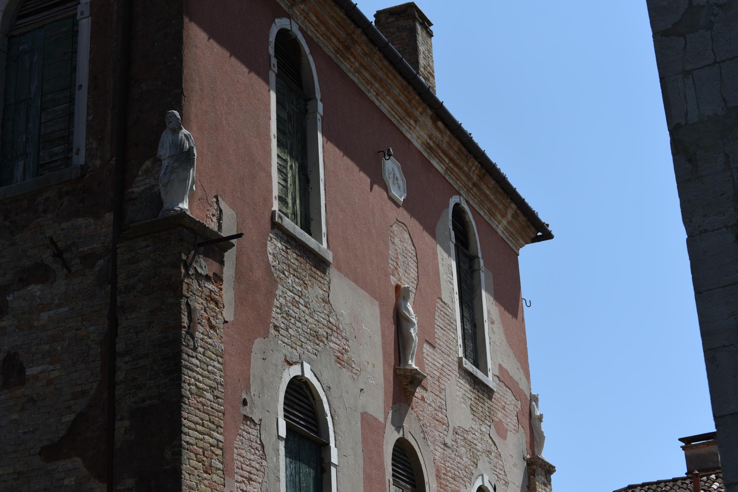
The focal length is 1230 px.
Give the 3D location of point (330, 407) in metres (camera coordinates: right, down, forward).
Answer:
(-0.38, 1.59, 12.10)

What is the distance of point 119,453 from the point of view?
31.9 ft

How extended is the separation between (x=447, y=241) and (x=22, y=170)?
260 inches

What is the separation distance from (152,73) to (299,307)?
8.74 ft

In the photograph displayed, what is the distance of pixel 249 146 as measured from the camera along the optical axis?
11.8m

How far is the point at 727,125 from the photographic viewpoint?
24.2 ft

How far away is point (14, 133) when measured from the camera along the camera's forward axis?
1173 cm

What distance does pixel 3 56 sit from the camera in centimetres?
1209

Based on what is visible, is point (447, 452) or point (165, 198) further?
point (447, 452)

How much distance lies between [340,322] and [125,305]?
3.09 metres

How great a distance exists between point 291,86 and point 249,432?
415 centimetres

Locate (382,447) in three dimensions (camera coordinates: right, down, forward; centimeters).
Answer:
(15, 217, 1316)

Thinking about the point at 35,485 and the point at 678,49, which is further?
the point at 35,485

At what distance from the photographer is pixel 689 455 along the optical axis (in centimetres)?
2281

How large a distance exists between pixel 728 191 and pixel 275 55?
6694 millimetres

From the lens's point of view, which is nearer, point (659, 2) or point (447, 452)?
point (659, 2)

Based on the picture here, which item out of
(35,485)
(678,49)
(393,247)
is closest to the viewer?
(678,49)

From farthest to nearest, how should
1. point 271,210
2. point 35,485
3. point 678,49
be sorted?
point 271,210
point 35,485
point 678,49

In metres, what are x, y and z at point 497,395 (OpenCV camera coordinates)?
(1.76, 2.06, 16.83)

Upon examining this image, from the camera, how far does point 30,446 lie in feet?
33.5

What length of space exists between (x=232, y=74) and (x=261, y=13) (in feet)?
3.84

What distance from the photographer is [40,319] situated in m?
10.6

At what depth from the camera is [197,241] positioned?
1036 cm
